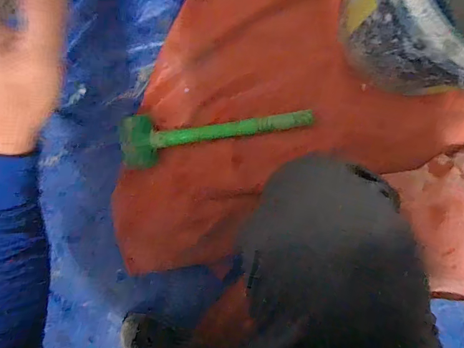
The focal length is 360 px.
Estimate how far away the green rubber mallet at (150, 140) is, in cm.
65.8
